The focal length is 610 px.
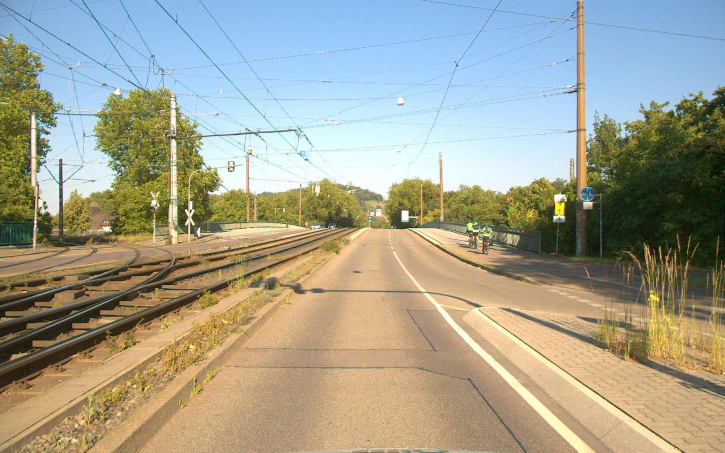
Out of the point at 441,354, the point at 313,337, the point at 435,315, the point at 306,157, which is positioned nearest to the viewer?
the point at 441,354

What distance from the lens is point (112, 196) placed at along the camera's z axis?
65.2m

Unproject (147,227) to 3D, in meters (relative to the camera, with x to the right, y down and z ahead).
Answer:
(-21.66, 0.39, 59.70)

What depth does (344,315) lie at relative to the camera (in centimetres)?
1099

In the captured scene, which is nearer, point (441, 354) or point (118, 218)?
point (441, 354)

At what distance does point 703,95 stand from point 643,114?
318 centimetres

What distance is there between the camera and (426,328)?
947cm

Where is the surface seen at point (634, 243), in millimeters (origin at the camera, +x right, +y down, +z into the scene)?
(11667, 867, 26706)

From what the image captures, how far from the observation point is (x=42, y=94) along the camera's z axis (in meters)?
47.0

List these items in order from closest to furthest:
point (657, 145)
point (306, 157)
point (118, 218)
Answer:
point (657, 145), point (306, 157), point (118, 218)

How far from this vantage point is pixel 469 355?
764cm

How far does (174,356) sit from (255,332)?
8.42 ft

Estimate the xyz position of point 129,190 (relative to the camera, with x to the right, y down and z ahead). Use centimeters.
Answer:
(-2430, -316, 6203)

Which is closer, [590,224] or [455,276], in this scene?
[455,276]

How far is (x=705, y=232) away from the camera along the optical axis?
76.5ft

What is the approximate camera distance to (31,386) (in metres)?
5.73

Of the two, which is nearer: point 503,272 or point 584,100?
point 503,272

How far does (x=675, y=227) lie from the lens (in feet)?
78.6

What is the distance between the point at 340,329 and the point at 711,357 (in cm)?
507

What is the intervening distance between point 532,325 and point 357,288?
7381 mm

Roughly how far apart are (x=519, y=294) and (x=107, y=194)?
200ft

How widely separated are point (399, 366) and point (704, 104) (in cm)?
2684

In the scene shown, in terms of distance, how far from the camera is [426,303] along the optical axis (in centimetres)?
1288
